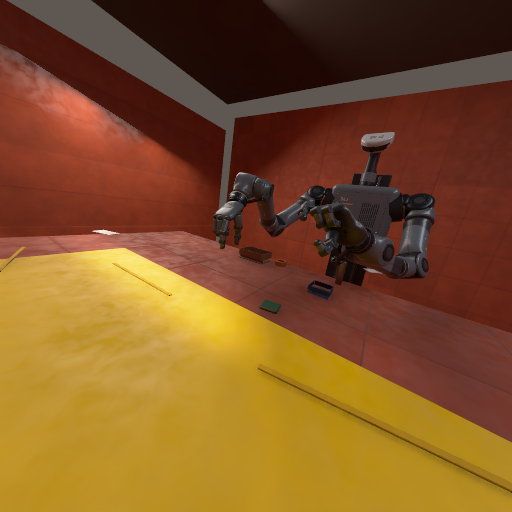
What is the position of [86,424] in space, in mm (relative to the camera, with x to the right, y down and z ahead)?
(-171, 170, 192)

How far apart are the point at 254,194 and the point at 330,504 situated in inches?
25.42

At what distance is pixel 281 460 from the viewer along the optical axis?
7.37 inches

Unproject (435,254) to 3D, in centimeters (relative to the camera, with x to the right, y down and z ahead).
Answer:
(190.3, -1.6, 202.0)

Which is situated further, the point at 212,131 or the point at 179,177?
the point at 212,131

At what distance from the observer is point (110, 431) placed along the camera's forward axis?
189 mm

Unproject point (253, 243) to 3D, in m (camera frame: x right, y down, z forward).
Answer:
(-0.043, -0.215, 3.284)

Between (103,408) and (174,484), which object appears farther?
(103,408)

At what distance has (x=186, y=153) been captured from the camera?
248.2 centimetres

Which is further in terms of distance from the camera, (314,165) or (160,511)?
(314,165)

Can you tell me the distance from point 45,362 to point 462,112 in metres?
3.064

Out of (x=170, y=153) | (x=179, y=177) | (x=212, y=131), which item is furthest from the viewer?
(x=212, y=131)

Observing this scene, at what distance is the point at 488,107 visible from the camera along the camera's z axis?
66.61 inches

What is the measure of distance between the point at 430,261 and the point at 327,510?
8.617 ft

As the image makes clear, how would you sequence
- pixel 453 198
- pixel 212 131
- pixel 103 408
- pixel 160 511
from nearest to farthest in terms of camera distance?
1. pixel 160 511
2. pixel 103 408
3. pixel 453 198
4. pixel 212 131

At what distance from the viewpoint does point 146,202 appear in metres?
2.232

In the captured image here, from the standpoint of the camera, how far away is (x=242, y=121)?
307.1 centimetres

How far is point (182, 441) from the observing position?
190 millimetres

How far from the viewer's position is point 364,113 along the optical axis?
2.186 m

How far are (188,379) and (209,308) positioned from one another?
17.8cm

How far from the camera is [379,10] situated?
4.351 feet

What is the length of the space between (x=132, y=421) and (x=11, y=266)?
0.576 metres

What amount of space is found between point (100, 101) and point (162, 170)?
73.5cm
